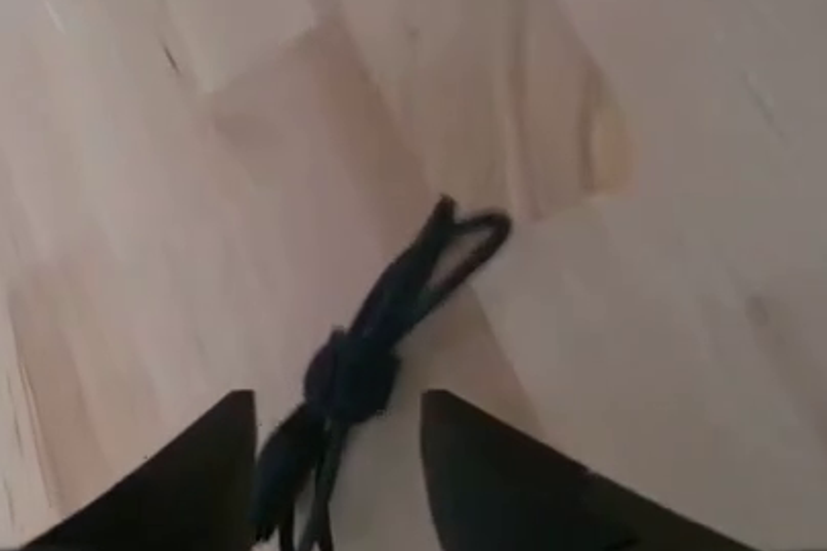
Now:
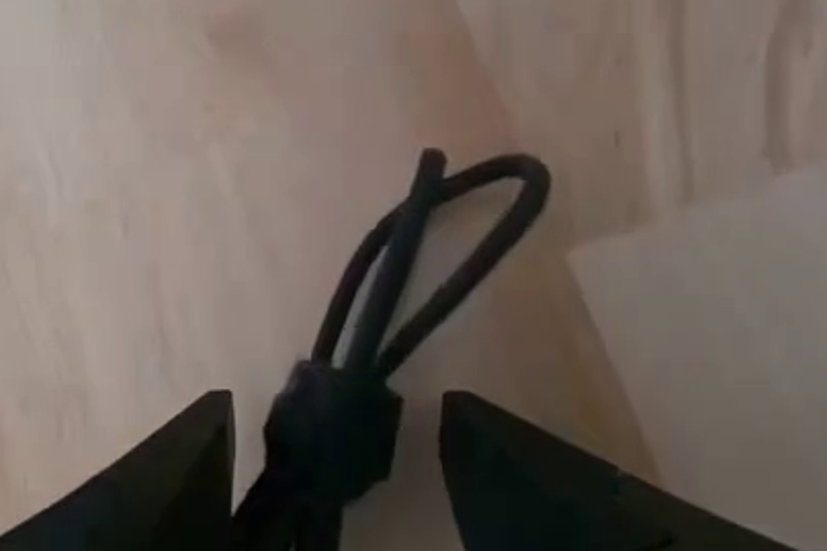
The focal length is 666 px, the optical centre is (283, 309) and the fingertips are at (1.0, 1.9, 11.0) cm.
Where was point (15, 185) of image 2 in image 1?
[91, 243]
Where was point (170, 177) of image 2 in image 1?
[198, 230]
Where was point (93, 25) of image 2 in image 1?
[138, 127]
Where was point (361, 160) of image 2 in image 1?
[328, 209]
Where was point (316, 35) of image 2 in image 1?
[291, 126]
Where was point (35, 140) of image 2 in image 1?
[103, 210]
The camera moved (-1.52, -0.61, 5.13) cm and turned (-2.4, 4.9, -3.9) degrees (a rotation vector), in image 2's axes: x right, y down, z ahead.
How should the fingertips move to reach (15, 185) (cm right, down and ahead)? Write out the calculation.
Same point in image 1: (91, 243)
Lens distortion: small
Without the rotation = (91, 243) rotated by (2.4, -4.9, 3.9) degrees = (33, 197)
Parallax in x = 33 − 15 = 18 px
Pixels from centre = 33 − 283 = -250 px
Depth = (focal length × move right − pixels from centre × move ahead) ÷ parallax = (666 × (-1.52) − (-250) × 5.13) ÷ 18 = (-1012.32 − (-1282.5)) ÷ 18 = 270.18 ÷ 18 = 15.0 cm
Right of the camera = (x − centre x) × depth ÷ focal length = (15 − 283) × 15.0 ÷ 666 = -6.0 cm
Down from the camera = (y − centre y) × depth ÷ focal length = (185 − 309) × 15.0 ÷ 666 = -2.8 cm
Offset = (right, down, depth) − fingertips = (-6.0, -2.8, 15.0) − (1.0, 1.9, 11.0) = (-7.0, -4.7, 4.0) cm
Between the fingers? no
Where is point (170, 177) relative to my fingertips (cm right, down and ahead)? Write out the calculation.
Same point in image 1: (198, 230)
Lens distortion: small
Without the rotation = (198, 230) rotated by (2.4, -4.9, 3.9) degrees = (145, 193)
Parallax in x = 145 − 170 = -25 px
Pixels from centre = 145 − 283 = -138 px
Depth = (focal length × move right − pixels from centre × move ahead) ÷ parallax = (666 × (-1.52) − (-138) × 5.13) ÷ (-25) = (-1012.32 − (-707.94)) ÷ (-25) = -304.38 ÷ (-25) = 12.2 cm
Right of the camera = (x − centre x) × depth ÷ focal length = (170 − 283) × 12.2 ÷ 666 = -2.1 cm
Down from the camera = (y − centre y) × depth ÷ focal length = (177 − 309) × 12.2 ÷ 666 = -2.4 cm
Offset = (right, down, depth) − fingertips = (-2.1, -2.4, 12.2) − (1.0, 1.9, 11.0) = (-3.1, -4.3, 1.2) cm
Between the fingers? no
